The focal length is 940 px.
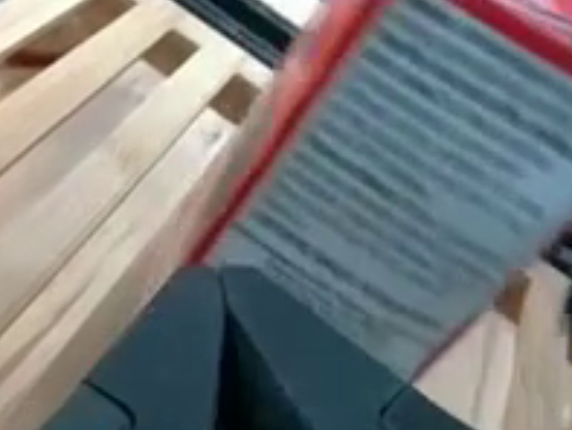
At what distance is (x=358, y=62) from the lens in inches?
4.90

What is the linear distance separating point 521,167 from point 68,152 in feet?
0.506

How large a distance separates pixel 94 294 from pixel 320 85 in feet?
0.373

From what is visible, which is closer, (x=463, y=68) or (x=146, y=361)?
(x=146, y=361)

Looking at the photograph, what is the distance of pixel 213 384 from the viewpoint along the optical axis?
0.250 feet

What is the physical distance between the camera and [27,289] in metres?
0.212

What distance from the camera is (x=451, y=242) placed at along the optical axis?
134mm

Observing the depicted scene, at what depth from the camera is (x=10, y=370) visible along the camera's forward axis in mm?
195

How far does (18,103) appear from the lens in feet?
0.833

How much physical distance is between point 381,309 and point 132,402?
0.074 metres

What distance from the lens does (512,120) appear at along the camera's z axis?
0.410 ft

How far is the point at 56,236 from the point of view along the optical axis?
9.01 inches

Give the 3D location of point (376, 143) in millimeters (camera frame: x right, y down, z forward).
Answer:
(12, -10, 130)

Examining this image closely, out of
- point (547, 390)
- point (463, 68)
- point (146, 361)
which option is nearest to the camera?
point (146, 361)

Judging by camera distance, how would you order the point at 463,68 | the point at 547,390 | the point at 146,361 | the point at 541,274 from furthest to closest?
the point at 541,274 > the point at 547,390 > the point at 463,68 > the point at 146,361

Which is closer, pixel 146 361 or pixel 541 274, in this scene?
pixel 146 361

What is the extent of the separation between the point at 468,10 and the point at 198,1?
581mm

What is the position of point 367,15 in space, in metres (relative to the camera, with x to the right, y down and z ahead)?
(0.010, -0.026, 0.122)

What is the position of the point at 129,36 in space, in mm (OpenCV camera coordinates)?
(-53, -60, 307)

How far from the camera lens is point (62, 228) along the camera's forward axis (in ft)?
0.761

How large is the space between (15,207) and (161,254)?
4.0 cm
